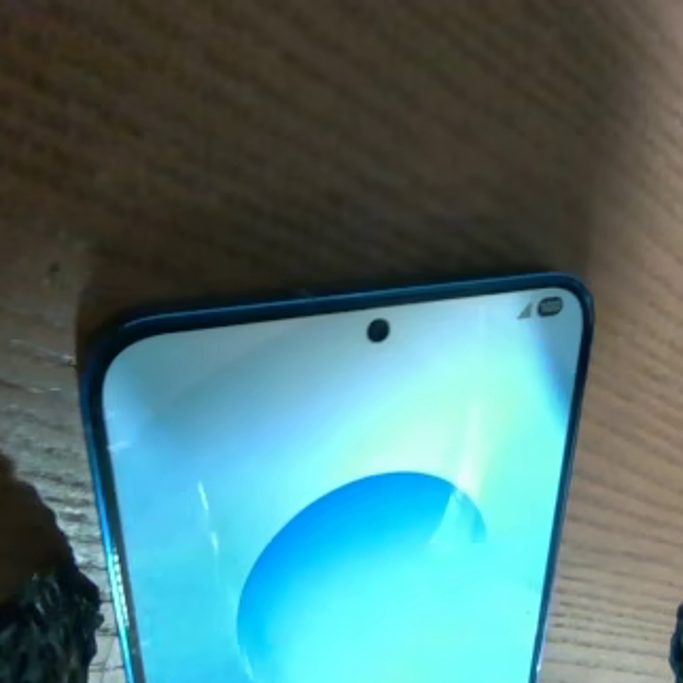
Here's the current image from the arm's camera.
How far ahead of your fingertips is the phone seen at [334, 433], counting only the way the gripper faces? 0.011m
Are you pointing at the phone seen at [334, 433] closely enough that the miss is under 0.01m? no
